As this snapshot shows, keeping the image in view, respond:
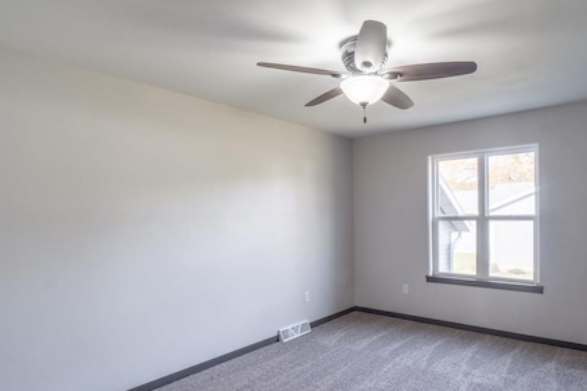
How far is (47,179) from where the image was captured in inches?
111

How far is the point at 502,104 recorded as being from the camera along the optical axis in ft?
11.4

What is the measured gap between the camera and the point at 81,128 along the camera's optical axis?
297 cm

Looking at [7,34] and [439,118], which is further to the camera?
[439,118]

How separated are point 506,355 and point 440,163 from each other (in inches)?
90.7

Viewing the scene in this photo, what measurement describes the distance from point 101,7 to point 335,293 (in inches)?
152

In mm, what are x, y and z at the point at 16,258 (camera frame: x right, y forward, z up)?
(-1708, 2655, -413)

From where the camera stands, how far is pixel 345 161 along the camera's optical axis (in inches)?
203

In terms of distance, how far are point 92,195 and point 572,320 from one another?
14.3ft

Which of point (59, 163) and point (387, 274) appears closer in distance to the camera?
point (59, 163)

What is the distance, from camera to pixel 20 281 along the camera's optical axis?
8.73 ft

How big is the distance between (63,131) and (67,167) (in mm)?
245

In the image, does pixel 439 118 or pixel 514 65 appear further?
pixel 439 118

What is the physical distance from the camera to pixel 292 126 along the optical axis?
451 cm

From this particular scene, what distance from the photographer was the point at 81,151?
2.96 m

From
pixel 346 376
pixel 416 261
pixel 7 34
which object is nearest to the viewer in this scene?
pixel 7 34

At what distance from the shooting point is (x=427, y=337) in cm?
389

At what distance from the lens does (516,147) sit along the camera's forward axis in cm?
380

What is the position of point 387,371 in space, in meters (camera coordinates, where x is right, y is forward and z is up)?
(0.82, 3.13, -1.54)

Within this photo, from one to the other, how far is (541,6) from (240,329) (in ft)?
11.5

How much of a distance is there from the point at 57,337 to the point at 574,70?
13.5 feet

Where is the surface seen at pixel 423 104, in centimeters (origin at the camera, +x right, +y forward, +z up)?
(125, 353, 86)

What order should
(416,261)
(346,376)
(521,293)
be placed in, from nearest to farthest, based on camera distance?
(346,376)
(521,293)
(416,261)
